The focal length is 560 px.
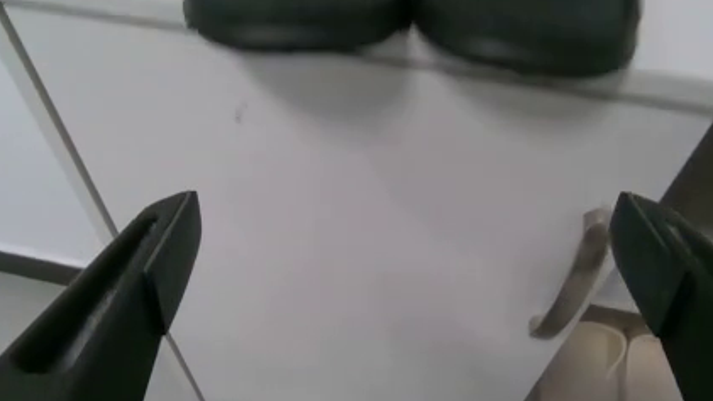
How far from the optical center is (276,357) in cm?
43.8

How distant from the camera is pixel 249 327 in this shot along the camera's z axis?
1.346ft

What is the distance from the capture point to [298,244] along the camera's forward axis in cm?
32.0

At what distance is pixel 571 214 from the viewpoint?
0.262m

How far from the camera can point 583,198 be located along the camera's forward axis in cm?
25.3

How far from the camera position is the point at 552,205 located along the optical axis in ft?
0.854

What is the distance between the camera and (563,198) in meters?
0.256
